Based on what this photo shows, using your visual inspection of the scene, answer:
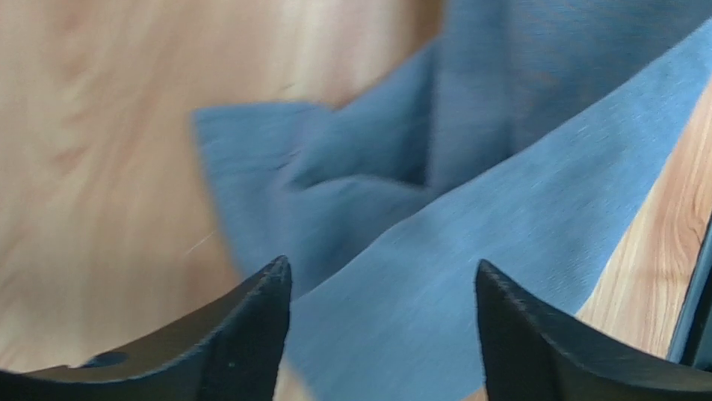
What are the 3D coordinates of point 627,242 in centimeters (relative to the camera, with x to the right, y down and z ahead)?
(17.1, 2.7, 29.4)

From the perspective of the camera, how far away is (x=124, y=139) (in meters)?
0.213

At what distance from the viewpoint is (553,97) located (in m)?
0.230

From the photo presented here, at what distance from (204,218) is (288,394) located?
0.336 ft

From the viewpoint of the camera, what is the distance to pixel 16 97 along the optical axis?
201mm

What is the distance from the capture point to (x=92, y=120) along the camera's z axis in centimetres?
20.9

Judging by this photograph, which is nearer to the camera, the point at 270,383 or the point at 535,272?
the point at 270,383

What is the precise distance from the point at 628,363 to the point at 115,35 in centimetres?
21.5

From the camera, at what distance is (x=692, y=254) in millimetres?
311

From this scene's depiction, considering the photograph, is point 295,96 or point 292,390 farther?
point 292,390

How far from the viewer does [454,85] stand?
0.757 ft

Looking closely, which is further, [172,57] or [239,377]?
[172,57]

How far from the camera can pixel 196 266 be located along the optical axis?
0.230 meters

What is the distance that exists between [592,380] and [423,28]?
0.205 metres

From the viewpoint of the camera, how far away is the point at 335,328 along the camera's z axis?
22.9cm

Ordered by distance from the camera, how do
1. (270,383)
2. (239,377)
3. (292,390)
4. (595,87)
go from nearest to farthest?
(239,377), (270,383), (595,87), (292,390)

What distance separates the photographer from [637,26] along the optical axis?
23.1 cm

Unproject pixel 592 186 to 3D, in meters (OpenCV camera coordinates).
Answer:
(0.113, -0.007, 0.225)

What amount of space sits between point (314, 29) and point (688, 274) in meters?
0.290

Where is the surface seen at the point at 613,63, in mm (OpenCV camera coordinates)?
(126, -67, 231)

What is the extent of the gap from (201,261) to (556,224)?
16.9 cm

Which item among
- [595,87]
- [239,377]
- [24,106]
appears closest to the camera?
[239,377]

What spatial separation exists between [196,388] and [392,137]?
7.05 inches
